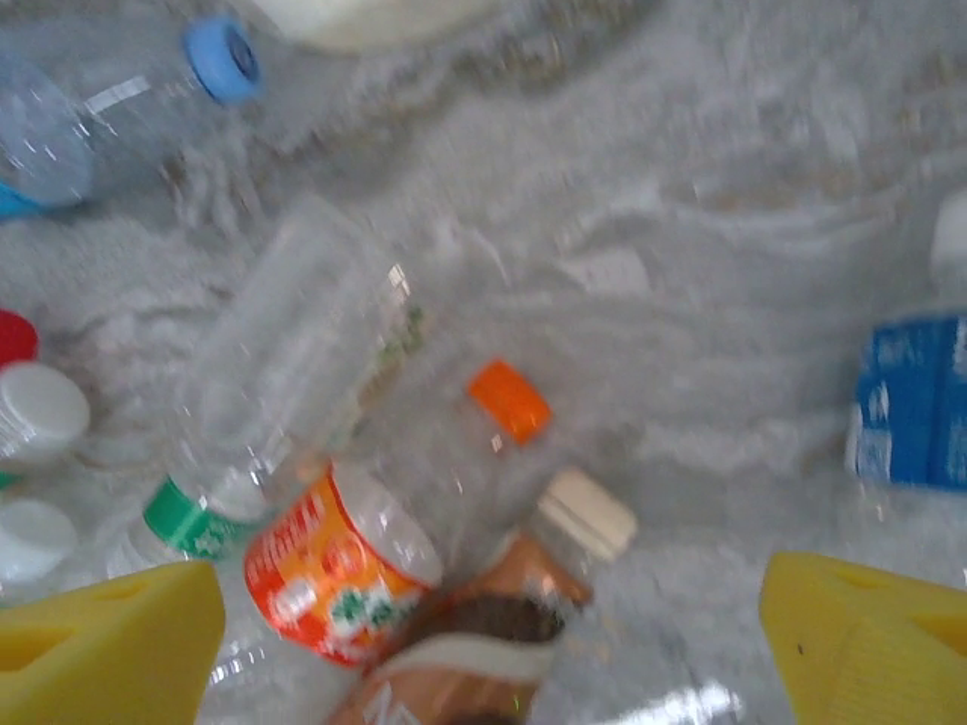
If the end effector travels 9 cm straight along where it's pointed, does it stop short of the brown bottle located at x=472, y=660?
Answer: no
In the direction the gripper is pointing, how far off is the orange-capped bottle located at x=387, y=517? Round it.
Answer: 8 cm
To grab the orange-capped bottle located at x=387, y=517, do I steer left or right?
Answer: left
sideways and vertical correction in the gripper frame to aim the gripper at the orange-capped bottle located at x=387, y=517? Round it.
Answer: 3 cm left; 6 cm down
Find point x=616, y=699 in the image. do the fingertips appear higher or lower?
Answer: higher
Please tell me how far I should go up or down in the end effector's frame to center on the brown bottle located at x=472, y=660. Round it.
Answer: 9 cm down
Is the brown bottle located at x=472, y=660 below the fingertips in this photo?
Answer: yes
